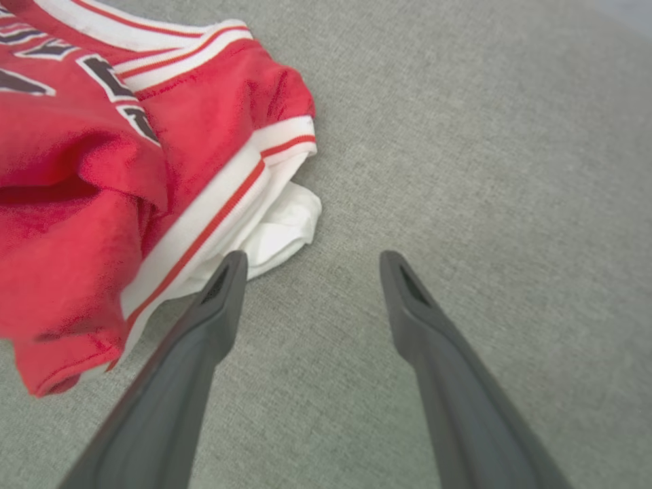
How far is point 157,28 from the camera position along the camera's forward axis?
0.175 metres

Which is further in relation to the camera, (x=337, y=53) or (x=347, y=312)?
(x=337, y=53)

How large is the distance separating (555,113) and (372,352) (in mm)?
167

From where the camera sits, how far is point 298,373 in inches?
5.83

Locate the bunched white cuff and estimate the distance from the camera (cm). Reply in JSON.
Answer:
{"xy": [282, 227], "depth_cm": 14.8}

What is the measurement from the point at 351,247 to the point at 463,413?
0.336 feet

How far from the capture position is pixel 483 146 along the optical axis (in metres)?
0.177

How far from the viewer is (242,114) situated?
0.136 m

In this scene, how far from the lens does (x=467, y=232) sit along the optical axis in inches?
6.52

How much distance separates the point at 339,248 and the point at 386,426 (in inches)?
3.21

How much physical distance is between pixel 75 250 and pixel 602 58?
0.294m

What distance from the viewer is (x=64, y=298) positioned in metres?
0.082

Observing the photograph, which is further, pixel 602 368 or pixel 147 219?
pixel 602 368

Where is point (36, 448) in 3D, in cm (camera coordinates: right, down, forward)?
(-13.7, 9.7, 14.4)

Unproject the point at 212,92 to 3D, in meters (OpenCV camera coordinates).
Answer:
(-0.050, -0.068, 0.143)

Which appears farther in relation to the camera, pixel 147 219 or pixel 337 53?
pixel 337 53

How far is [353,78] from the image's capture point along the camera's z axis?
18.1 cm

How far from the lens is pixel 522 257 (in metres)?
0.165
